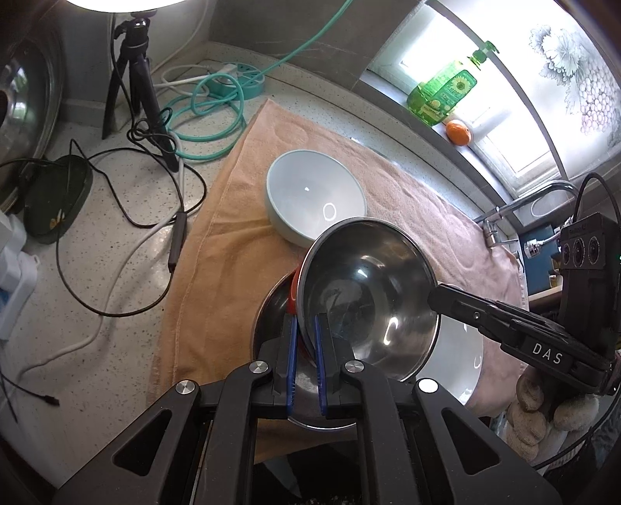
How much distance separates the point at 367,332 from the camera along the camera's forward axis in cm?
16.8

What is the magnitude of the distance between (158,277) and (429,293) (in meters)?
0.261

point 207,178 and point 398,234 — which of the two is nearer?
point 398,234

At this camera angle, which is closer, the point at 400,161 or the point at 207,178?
the point at 207,178

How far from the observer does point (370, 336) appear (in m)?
0.167

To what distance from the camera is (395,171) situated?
0.398 metres

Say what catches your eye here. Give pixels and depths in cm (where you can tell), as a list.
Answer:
- green soap bottle (446, 91): 35.5 cm
- flat steel plate (271, 311)
- tripod (135, 78)
- peach towel (217, 249): 22.8 cm
- pale blue bowl (314, 198): 25.8 cm

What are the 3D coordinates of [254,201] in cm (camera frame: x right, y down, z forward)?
(-6.0, -6.4, 26.3)

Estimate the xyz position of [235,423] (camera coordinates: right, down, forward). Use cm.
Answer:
(-1.9, 4.6, 5.2)

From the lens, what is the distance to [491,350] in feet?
1.233

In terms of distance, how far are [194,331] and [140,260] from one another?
0.108 m

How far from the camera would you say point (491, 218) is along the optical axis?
467mm

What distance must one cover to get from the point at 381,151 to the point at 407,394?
0.507 metres

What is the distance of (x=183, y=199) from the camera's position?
26.5 centimetres

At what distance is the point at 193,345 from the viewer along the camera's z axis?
0.629 feet

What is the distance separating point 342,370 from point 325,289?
8.5 cm

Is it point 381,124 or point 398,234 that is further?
point 381,124

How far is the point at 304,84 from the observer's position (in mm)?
427
